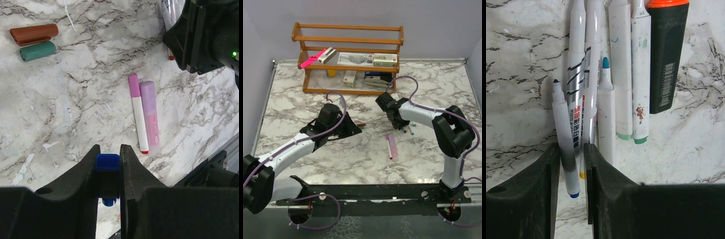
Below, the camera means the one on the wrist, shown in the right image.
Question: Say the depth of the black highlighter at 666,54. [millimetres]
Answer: about 144 millimetres

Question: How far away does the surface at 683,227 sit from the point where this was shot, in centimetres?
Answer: about 3.1 centimetres

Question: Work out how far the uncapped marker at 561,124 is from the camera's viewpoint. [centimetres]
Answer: about 13.0 centimetres

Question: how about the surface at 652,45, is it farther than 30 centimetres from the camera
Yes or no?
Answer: no

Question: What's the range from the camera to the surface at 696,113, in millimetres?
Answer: about 211 millimetres

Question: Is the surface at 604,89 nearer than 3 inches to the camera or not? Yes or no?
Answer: no

